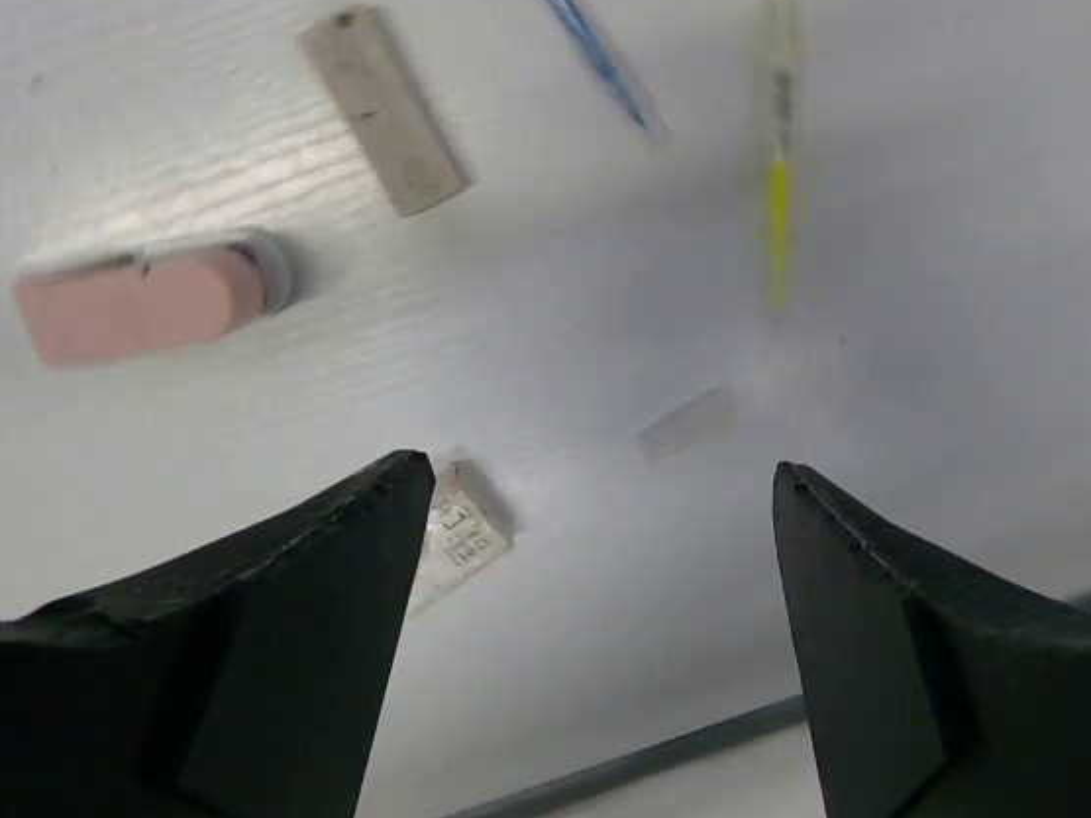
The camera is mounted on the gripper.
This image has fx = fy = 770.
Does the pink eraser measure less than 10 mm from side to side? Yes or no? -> no
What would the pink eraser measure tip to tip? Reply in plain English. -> around 61 mm
